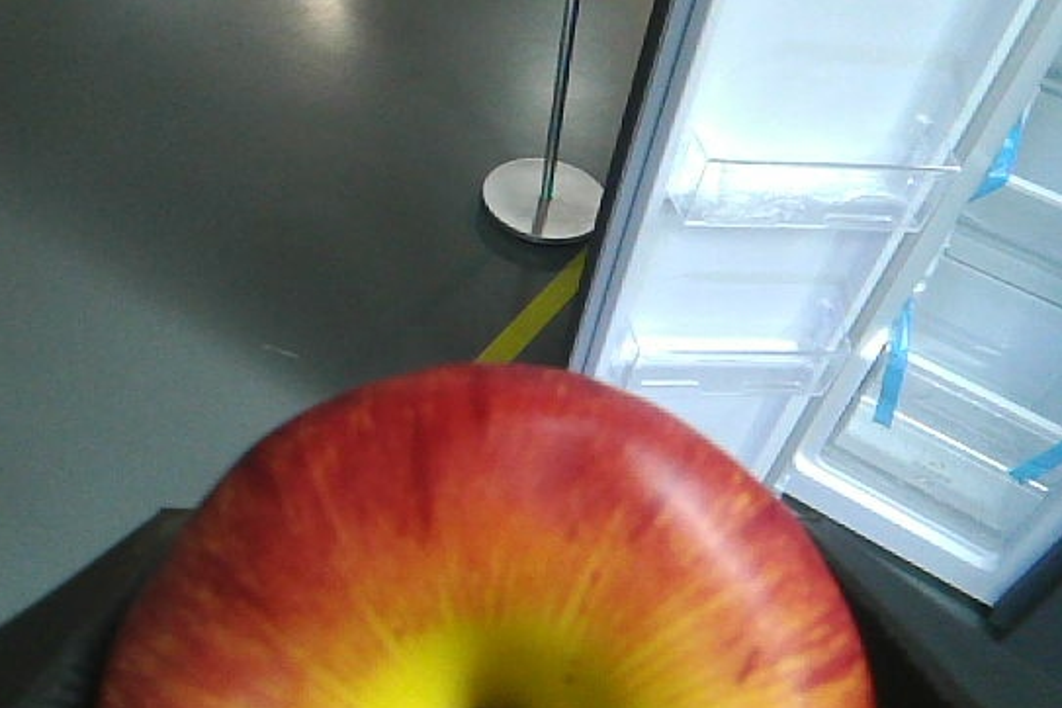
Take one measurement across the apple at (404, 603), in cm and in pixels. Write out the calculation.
True size ~ 6.6 cm
Endpoints: (133, 603), (843, 603)
Apparent size = 843 - 133 = 710 px
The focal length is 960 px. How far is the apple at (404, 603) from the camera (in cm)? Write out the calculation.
Distance = focal length * true size / apparent size = 960 * 6.6 / 710 = 8.9 cm
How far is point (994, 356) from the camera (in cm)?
149.9
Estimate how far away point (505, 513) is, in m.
0.085
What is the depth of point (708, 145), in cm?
98.5
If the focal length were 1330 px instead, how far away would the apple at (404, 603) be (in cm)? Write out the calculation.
Distance = focal length * true size / apparent size = 1330 * 6.6 / 710 = 12.4 cm
